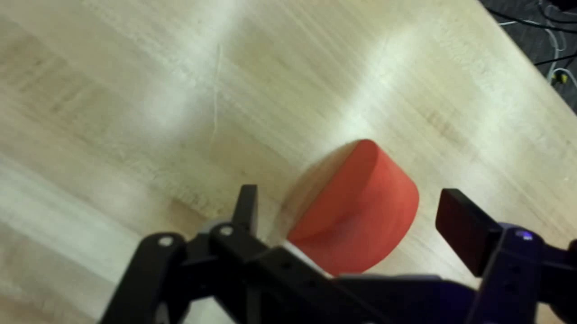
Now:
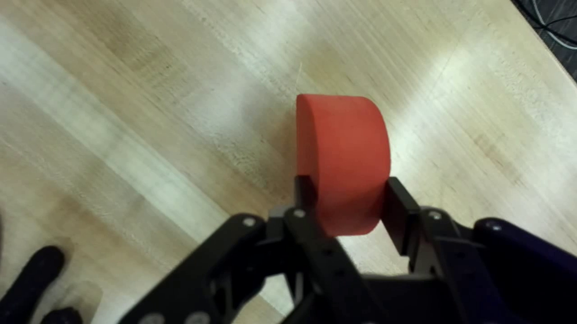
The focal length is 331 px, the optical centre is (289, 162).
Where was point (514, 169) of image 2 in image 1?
[470, 147]
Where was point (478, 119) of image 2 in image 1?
[429, 96]
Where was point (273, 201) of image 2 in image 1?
[207, 217]
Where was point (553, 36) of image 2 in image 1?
hidden
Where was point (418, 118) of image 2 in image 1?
[365, 100]
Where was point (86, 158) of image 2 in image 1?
out of view
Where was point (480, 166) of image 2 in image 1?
[437, 147]
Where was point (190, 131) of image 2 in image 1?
[84, 144]
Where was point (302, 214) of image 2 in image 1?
on the gripper
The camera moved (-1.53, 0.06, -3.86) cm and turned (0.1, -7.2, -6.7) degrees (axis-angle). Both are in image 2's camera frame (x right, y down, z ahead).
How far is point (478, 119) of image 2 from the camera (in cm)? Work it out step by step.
Same point in image 1: (429, 96)
Lens distortion: small
Without the rotation = (429, 96) rotated by (-0.1, 7.2, 6.7) degrees = (488, 113)
Disparity in x = 488 - 478 = 10 px
Pixels from centre = 488 - 289 = 199 px
Depth = (focal length * move right - pixels from centre * move ahead) / disparity = (331 * (-1.53) - 199 * (-3.86)) / 10 = (-506.43 - (-768.14)) / 10 = 261.71 / 10 = 26.2 cm
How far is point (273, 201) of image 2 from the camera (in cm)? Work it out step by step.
Same point in image 1: (207, 217)
Lens distortion: small
Without the rotation = (207, 217) rotated by (-0.1, 7.2, 6.7) degrees = (244, 209)
Disparity in x = 244 - 273 = -29 px
Pixels from centre = 244 - 289 = -45 px
Depth = (focal length * move right - pixels from centre * move ahead) / disparity = (331 * (-1.53) - (-45) * (-3.86)) / (-29) = (-506.43 - 173.7) / (-29) = -680.13 / (-29) = 23.5 cm
